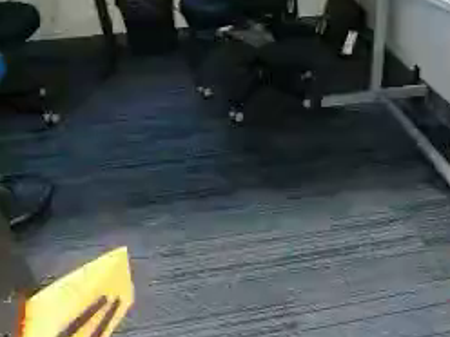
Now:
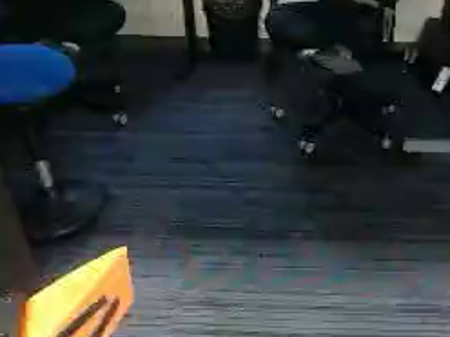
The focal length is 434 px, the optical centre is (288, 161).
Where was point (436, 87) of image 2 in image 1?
[346, 51]
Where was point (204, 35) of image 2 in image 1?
[121, 30]
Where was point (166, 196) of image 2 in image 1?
[113, 177]
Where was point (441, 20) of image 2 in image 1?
out of view
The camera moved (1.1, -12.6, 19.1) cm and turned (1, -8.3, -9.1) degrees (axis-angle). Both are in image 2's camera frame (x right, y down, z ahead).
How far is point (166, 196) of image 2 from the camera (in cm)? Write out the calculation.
Same point in image 1: (113, 177)
Lens distortion: small
Corrected for the turn = (113, 177) rotated by (-1, 8.3, 9.1) degrees = (181, 162)
Shift in y = 162 - 196 = -34 px
Pixels from centre = 162 - 161 = 1 px
Depth = (focal length * move down - pixels from centre * move ahead) / shift = (434 * (-12.6) - 1 * 19.1) / (-34) = (-5468.4 - 19.1) / (-34) = -5487.5 / (-34) = 161.4 cm
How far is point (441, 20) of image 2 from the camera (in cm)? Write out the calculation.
Same point in image 1: out of view, so can't triangulate
Estimated depth ≈ 282.4 cm
